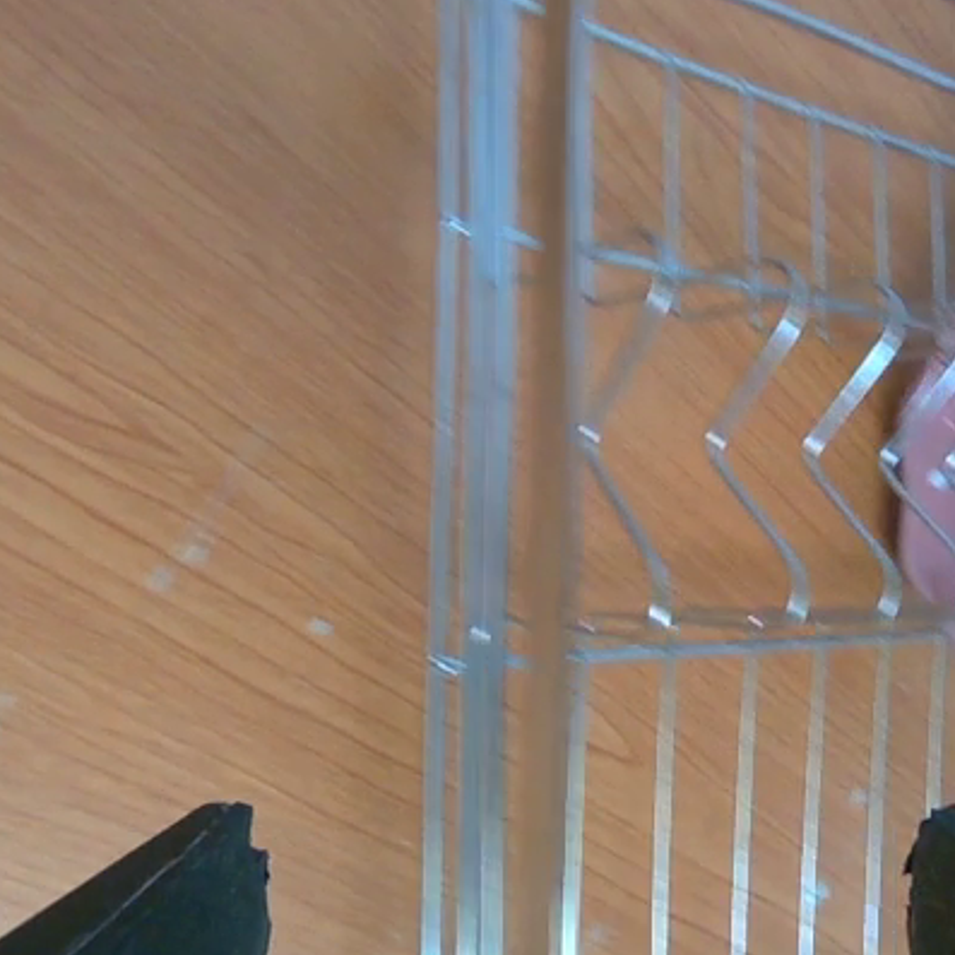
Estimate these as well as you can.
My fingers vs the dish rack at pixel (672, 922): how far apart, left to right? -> Right 1.1 inches
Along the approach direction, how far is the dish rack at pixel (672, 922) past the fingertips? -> Roughly 5.8 inches
